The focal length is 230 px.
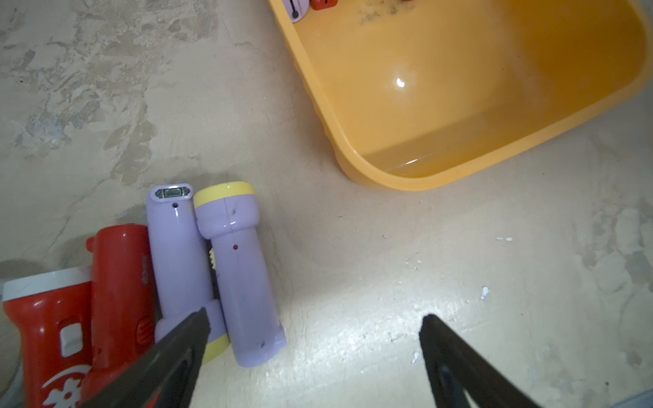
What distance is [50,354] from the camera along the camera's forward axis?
0.468 feet

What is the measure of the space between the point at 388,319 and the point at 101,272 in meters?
0.215

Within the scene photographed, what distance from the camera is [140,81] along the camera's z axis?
218mm

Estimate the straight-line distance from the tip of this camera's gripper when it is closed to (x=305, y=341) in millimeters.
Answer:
107

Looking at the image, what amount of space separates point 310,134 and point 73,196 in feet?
0.698

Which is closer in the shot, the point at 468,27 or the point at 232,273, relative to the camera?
the point at 232,273

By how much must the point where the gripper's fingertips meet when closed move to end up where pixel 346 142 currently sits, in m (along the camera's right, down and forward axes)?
(0.017, -0.082, 0.041)

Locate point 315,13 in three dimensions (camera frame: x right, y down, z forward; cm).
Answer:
(-0.2, -17.9, 23.5)

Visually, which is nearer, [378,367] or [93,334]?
[93,334]

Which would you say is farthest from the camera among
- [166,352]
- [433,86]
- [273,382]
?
[433,86]

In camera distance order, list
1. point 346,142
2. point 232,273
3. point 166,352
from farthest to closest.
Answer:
point 232,273
point 346,142
point 166,352

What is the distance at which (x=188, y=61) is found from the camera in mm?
223

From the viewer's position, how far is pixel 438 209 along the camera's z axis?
0.206 meters

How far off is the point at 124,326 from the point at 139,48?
234 mm

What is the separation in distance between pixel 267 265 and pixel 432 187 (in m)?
0.138

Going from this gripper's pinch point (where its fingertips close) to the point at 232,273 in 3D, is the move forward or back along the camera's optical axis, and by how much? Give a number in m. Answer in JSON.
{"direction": "forward", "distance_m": 0.062}

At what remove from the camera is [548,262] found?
20.1 cm

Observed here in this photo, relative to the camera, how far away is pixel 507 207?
0.208m

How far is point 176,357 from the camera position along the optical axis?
75mm

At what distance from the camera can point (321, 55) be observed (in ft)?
0.744

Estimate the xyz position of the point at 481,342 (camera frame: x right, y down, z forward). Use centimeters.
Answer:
(13.6, 11.1, 18.8)

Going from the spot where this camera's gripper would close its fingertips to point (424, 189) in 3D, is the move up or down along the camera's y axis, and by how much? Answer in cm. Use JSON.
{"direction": "up", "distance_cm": 5.6}

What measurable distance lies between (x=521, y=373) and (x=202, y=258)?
0.875 feet

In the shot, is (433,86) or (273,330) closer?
(273,330)

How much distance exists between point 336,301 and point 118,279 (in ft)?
0.519

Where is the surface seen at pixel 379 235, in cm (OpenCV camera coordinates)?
(5.4, 3.1, 20.0)

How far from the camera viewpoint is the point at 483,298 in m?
0.194
